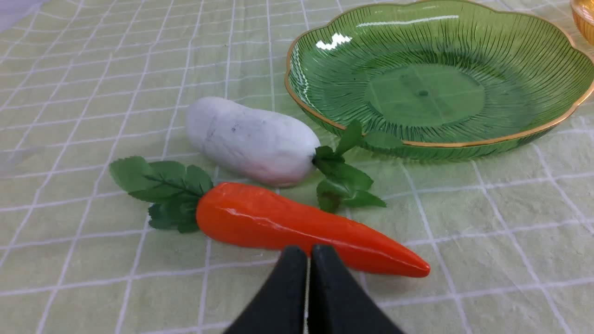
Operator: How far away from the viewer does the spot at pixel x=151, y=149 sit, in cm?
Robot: About 36.3 cm.
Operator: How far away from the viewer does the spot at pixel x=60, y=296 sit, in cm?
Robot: About 26.0 cm.
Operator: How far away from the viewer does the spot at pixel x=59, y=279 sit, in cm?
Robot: About 27.0 cm.
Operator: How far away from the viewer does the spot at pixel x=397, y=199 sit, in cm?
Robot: About 29.2 cm.
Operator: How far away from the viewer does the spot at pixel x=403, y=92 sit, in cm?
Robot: About 39.2 cm.
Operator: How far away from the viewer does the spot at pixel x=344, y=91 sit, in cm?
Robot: About 39.8 cm.
